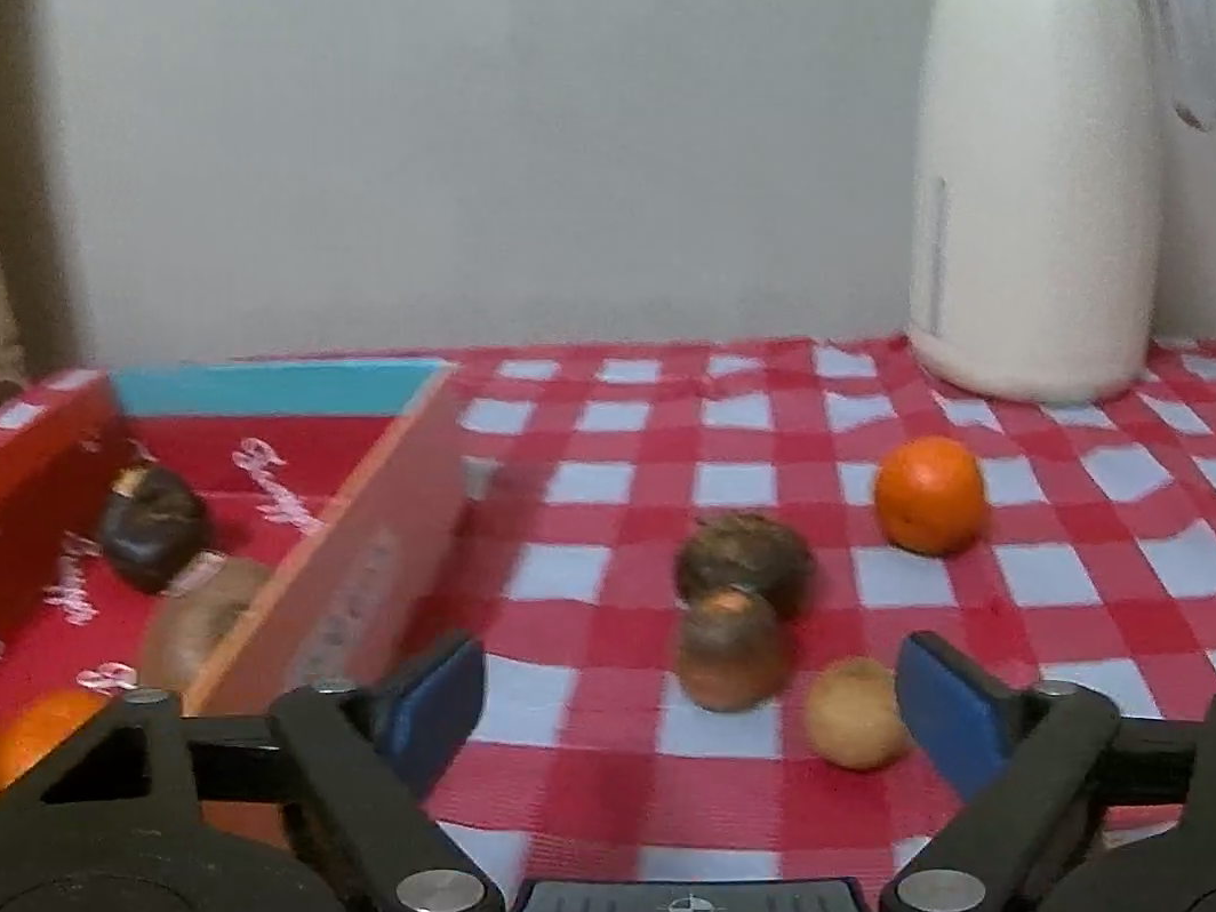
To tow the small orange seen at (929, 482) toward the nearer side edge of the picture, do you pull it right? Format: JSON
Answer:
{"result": "yes"}
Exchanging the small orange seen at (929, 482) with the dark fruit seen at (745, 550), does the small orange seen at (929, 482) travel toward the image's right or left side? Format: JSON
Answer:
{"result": "left"}
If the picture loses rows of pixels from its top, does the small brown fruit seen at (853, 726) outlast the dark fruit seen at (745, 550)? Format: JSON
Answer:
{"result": "yes"}
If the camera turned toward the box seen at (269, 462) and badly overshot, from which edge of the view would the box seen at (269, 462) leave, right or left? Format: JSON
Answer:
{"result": "right"}
